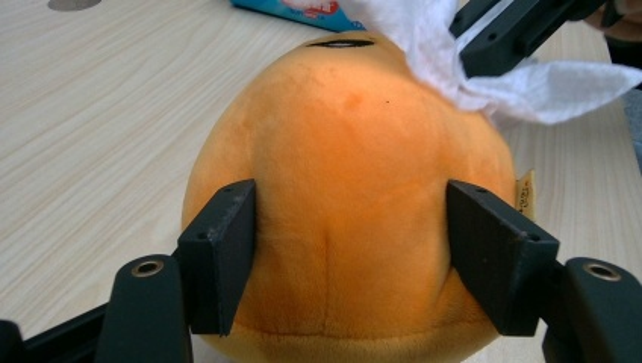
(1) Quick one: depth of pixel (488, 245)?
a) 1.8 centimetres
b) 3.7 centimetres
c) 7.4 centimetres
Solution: c
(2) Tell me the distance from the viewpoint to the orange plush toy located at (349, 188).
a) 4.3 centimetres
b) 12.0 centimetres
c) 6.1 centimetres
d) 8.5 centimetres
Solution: d
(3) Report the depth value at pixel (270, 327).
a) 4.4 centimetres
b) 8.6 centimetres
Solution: b
